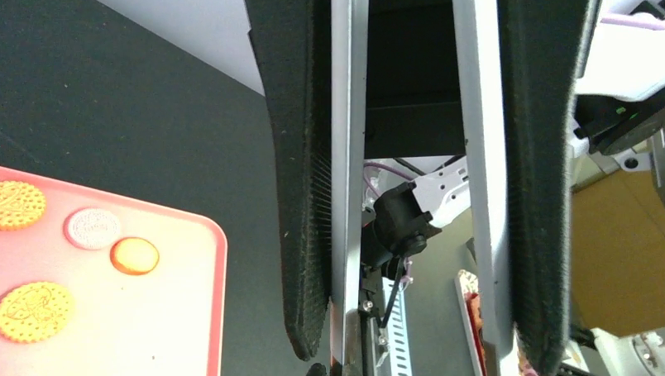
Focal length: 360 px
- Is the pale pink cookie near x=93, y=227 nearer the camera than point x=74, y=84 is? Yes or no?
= Yes
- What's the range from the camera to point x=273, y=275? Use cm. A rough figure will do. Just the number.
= 45
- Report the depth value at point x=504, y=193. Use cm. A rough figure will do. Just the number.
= 6
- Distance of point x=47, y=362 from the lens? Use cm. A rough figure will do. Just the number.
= 28
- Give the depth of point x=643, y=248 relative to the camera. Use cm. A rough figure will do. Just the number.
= 285
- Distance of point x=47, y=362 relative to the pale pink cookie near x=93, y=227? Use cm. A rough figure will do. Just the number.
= 12
